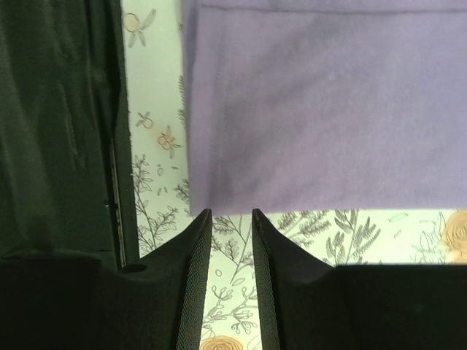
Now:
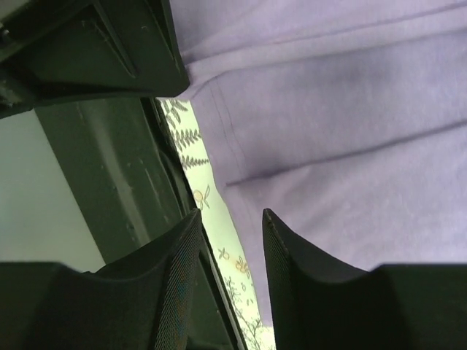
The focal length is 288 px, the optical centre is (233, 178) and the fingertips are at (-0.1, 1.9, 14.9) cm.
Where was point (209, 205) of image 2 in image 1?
[147, 42]
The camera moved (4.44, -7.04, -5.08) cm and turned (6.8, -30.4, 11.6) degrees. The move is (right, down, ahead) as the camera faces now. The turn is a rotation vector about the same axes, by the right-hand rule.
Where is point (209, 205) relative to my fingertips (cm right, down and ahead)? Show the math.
Match in image 1: (147, 42)
Lens distortion: small
Without the rotation = (147, 42) rotated by (-6.8, 30.4, -11.6) degrees = (282, 89)
Disparity in y = 89 - 205 = -116 px
Pixels from centre = 89 - 178 = -89 px
Depth = (focal length * move down - pixels from centre * move ahead) / disparity = (288 * (-7.04) - (-89) * (-5.08)) / (-116) = (-2027.52 - 452.12) / (-116) = -2479.64 / (-116) = 21.4 cm
Right of the camera = (x - centre x) * depth / focal length = (209 - 233) * 21.4 / 288 = -1.8 cm
Down from the camera = (y - centre y) * depth / focal length = (205 - 178) * 21.4 / 288 = 2.0 cm
From the fingertips = (right, down, depth) - fingertips = (-1.8, 2.0, 21.4) - (-0.1, 1.9, 14.9) = (-1.7, 0.1, 6.5) cm
Between the fingers? no
